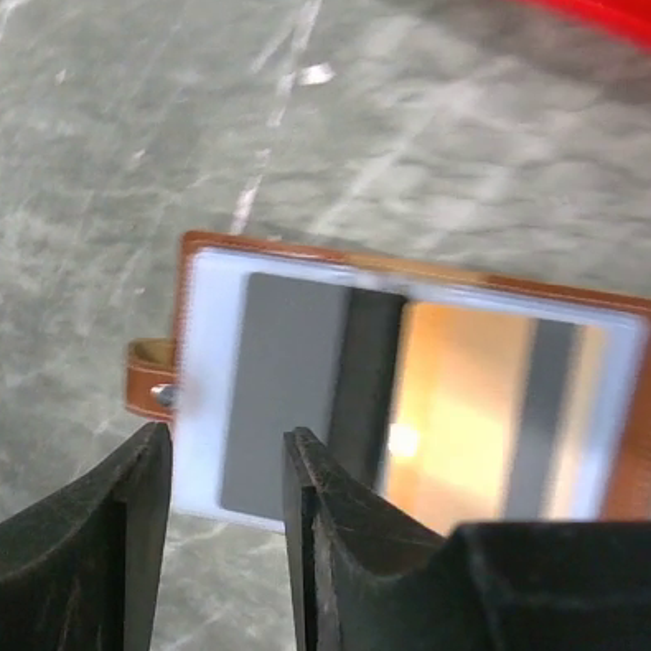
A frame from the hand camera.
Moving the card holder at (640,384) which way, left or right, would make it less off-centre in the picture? left
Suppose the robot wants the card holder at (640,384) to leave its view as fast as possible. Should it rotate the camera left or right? left
